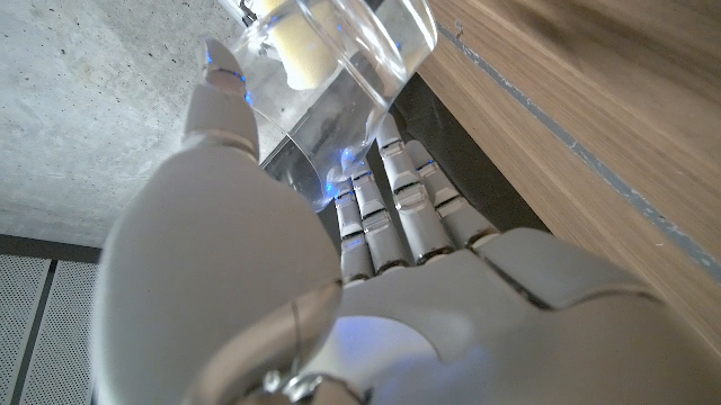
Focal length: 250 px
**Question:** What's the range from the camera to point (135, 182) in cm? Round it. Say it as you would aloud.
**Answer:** One hundred two centimetres

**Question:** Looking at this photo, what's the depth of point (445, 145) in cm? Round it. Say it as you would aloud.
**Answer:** Fifty-eight centimetres

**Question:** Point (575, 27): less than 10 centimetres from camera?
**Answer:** No

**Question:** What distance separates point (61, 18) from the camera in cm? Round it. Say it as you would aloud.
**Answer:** Sixty-two centimetres

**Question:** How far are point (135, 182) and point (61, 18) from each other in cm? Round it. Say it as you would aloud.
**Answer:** Fifty-five centimetres

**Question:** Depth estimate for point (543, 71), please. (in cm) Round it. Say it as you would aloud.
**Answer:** Twenty-two centimetres

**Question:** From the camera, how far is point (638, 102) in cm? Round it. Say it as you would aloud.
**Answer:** Fifteen centimetres

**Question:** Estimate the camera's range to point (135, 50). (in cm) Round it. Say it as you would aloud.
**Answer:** Seventy-two centimetres

